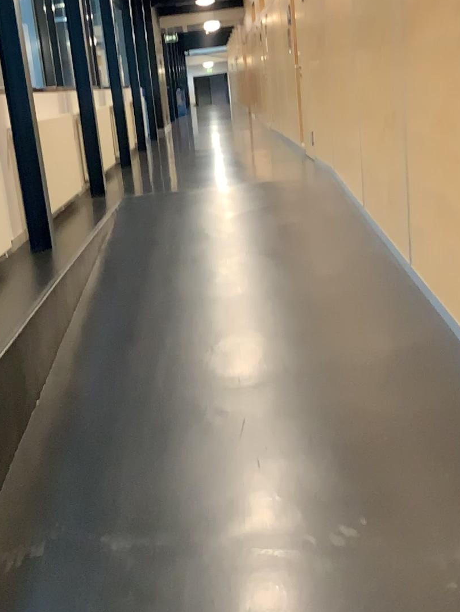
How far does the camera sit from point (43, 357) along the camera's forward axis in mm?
4335

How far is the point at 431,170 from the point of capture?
15.1 ft

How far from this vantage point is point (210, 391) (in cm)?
411

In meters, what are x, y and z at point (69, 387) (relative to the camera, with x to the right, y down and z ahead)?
(-0.77, 0.39, 4.30)

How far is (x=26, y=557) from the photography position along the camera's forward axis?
9.66 feet

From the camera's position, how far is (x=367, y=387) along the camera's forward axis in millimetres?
4010

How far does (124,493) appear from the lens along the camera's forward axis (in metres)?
3.31

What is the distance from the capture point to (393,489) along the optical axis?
3174mm

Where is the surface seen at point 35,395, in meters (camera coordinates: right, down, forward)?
(-0.88, 0.41, 4.05)

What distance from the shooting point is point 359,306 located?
4.99 metres

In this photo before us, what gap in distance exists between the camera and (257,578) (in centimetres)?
270
